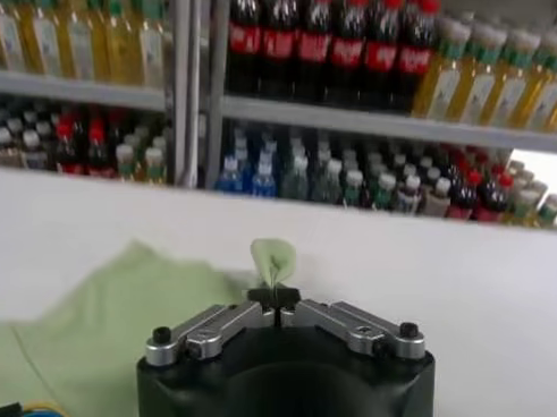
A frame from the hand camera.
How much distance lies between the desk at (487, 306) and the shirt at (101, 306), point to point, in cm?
They're about 24.7 centimetres apart.
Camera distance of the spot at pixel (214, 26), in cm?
I'd estimate 71.5 centimetres.
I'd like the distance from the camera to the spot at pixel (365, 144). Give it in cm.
108.2 centimetres, roughly.
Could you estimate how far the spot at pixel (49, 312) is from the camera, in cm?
The camera is 20.1 centimetres from the spot at pixel (49, 312).
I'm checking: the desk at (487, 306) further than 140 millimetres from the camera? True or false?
true
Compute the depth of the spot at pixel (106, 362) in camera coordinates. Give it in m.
Roughly 0.186 metres.
